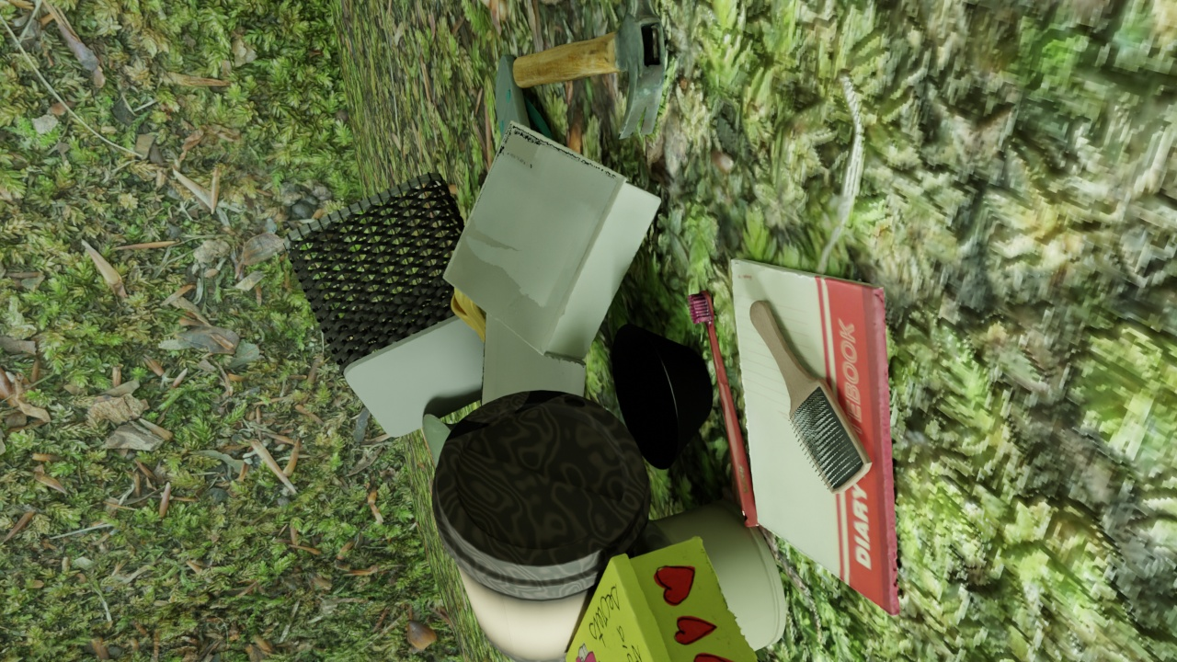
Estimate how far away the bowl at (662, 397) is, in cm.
70.7
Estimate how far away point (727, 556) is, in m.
0.67
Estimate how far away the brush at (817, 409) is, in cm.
54.1
